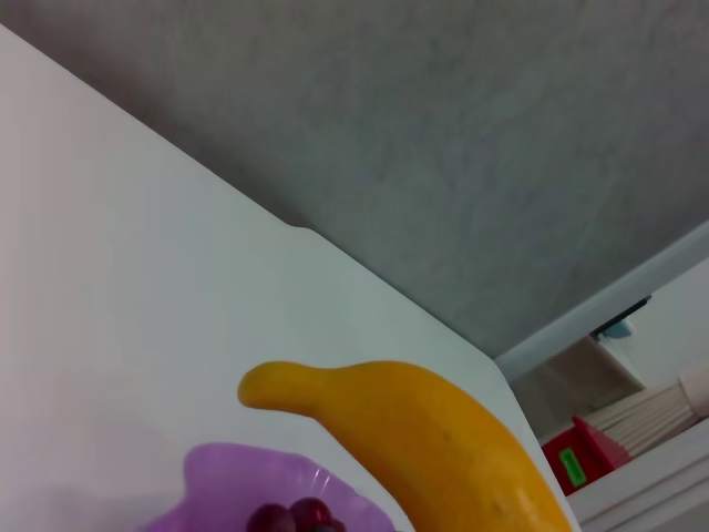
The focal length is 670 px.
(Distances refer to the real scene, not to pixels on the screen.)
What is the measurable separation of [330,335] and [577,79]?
306mm

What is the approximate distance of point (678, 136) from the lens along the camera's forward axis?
25.61 inches

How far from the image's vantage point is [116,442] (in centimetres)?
29.4

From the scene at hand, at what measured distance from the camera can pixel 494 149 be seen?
622 mm

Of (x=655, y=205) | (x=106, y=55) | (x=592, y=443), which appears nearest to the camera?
(x=106, y=55)

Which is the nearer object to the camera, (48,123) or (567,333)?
(48,123)

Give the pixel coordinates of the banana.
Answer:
[444, 442]

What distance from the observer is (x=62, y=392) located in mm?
288

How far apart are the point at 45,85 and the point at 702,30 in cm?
51.6

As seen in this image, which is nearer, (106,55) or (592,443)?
(106,55)

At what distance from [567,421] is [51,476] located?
69.58 inches

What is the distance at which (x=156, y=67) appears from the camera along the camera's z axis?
19.87 inches

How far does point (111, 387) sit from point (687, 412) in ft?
5.746

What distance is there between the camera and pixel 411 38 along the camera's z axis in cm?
52.9

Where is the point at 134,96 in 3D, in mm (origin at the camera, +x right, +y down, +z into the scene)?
(-163, -132, 521)

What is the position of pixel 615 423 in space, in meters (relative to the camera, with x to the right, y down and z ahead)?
(0.730, 0.422, 1.853)

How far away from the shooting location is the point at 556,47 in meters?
0.558

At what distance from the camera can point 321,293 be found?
1.855 feet
